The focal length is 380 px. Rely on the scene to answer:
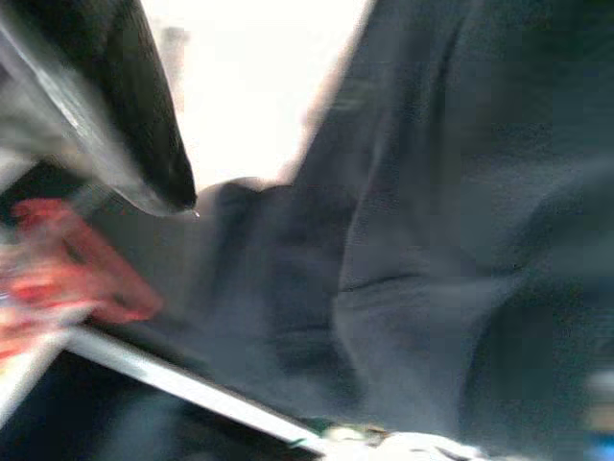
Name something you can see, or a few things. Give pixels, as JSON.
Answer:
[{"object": "dark cloth", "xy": [452, 210]}]

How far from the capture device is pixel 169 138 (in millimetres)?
77

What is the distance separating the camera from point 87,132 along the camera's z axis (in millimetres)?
63

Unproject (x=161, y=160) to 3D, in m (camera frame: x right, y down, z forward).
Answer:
(-0.030, -0.015, 0.078)

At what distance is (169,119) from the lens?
7.4cm

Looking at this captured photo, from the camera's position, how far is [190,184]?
0.306ft

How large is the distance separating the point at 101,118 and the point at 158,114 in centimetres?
1.2

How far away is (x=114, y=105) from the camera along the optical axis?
0.061m

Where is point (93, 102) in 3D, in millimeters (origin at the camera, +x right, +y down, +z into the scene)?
(-33, -21, 59)

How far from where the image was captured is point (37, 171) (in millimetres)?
904

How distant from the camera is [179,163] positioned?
84 millimetres

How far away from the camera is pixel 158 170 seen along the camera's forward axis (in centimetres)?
7.8

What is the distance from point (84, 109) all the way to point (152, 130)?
0.50 inches
